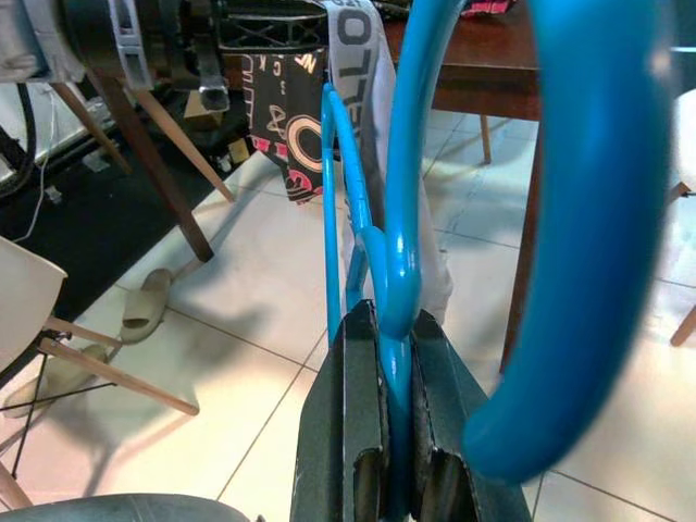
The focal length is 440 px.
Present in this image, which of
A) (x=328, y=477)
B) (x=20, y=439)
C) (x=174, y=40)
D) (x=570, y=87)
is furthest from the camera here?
(x=20, y=439)

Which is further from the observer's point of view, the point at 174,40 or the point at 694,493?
the point at 694,493

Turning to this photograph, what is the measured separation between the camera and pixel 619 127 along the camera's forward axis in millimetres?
39

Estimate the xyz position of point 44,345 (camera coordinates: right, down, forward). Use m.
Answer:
(-0.550, 0.171, 0.787)

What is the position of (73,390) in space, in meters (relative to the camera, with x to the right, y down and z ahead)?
(-0.667, 0.340, 1.055)

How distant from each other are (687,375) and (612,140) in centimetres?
106.5

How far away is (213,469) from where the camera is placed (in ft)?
2.918

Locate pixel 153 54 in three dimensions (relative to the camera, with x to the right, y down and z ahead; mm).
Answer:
(-91, -92, 205)

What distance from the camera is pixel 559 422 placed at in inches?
1.90

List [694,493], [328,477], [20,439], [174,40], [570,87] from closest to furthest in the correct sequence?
[570,87] < [328,477] < [174,40] < [694,493] < [20,439]

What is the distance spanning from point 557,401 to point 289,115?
2.225 feet

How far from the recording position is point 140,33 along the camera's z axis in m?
0.197

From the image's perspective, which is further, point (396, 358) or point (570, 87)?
point (396, 358)

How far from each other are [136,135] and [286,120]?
0.532m

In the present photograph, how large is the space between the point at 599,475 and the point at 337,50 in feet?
2.861

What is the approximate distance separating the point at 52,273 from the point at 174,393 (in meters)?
0.397

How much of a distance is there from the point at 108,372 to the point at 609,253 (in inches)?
38.81

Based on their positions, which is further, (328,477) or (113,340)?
(113,340)

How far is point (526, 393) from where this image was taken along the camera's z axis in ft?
0.163

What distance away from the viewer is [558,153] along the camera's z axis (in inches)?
1.69

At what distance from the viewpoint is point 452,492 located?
0.204 ft

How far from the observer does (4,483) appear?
2.604ft

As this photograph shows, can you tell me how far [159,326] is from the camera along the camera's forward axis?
1.190 m
